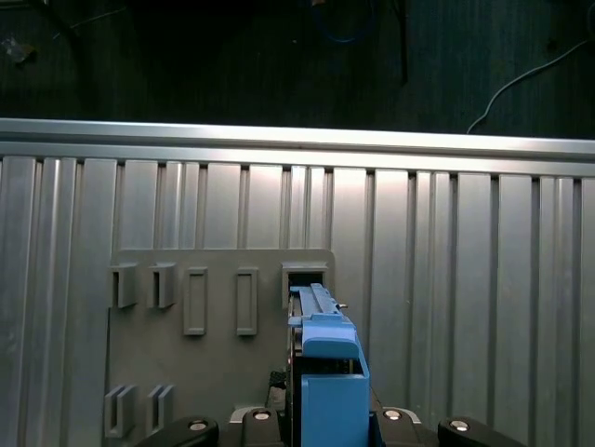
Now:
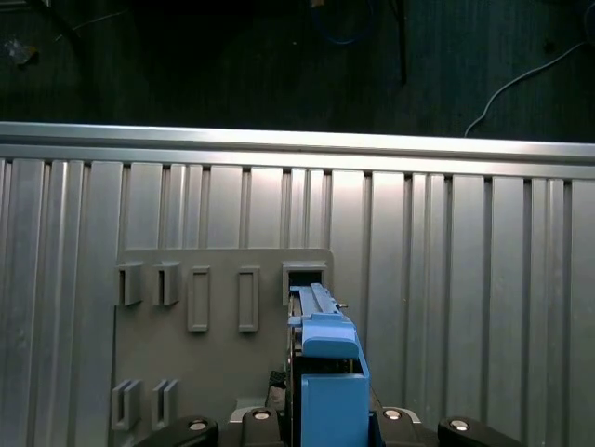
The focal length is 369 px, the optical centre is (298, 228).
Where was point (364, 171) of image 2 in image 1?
[367, 169]
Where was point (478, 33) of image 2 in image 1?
[479, 31]
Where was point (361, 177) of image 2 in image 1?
[363, 175]
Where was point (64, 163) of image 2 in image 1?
[56, 160]
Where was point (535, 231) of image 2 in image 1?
[543, 230]
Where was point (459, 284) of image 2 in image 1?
[465, 285]
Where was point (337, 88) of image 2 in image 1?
[338, 86]
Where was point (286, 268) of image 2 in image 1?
[286, 269]
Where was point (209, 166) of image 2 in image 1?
[206, 163]
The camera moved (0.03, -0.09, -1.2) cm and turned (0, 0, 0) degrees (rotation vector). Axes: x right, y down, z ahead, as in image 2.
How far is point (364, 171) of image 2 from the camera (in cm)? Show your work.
Match in image 1: (367, 169)
Lens distortion: small
With the camera's turn undone = (367, 169) rotated by (0, 0, 0) degrees = (367, 169)
Parallax in x = 367 - 364 = 3 px, too small to triangulate
Depth ≈ 36.5 cm
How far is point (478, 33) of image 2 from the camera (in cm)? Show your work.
Match in image 1: (479, 31)
Lens distortion: small
With the camera's turn undone = (479, 31) rotated by (0, 0, 0) degrees = (479, 31)
Parallax in y = 31 - 33 = -2 px, too small to triangulate
Depth ≈ 120.4 cm
